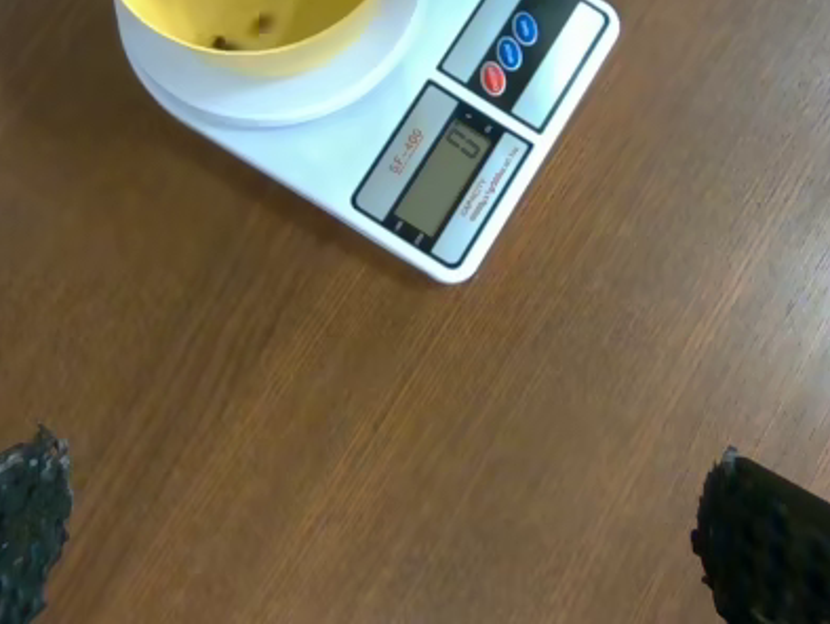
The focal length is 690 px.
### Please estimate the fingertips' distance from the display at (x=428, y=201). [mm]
213

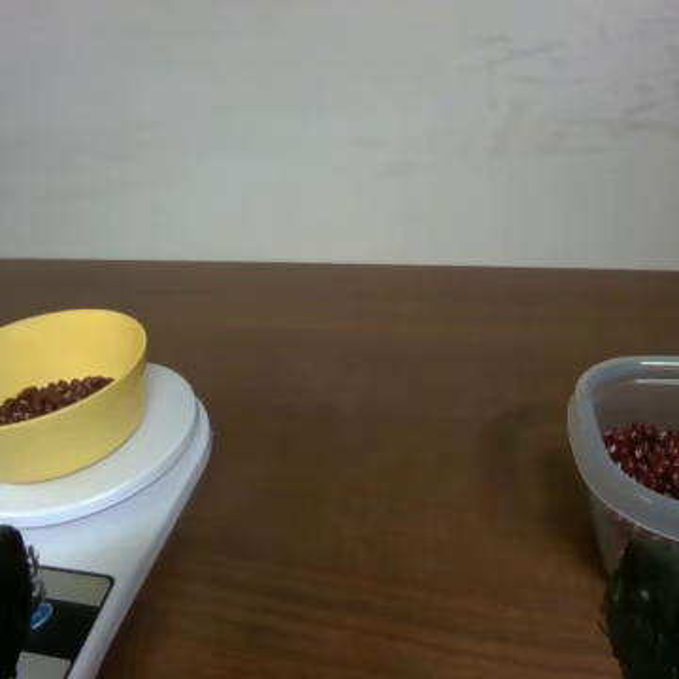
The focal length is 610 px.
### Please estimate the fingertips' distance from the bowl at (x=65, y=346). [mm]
333

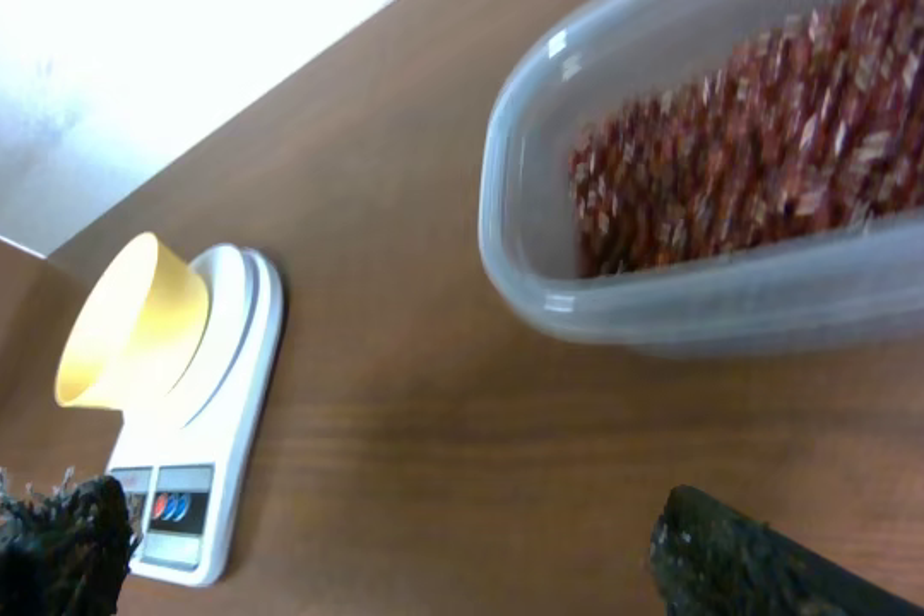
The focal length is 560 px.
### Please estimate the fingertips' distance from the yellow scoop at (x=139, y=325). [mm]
263

